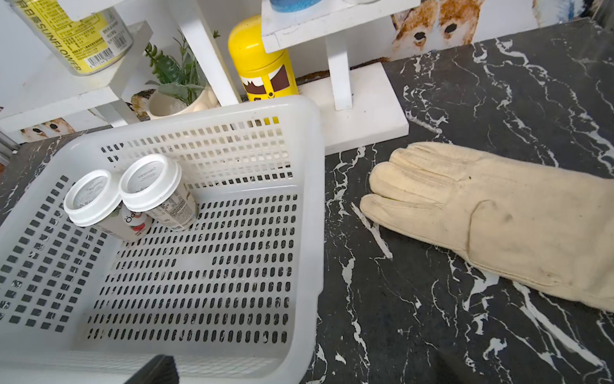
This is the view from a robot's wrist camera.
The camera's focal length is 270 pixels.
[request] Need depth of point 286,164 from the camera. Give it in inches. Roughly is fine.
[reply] roughly 14 inches
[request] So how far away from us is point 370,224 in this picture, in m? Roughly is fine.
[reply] roughly 0.31 metres
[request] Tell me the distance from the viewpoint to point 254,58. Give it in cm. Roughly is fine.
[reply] roughly 35 centimetres
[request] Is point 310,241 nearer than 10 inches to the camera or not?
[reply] yes
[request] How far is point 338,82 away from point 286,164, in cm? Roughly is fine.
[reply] roughly 13 centimetres
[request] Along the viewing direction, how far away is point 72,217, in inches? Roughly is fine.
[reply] roughly 12 inches
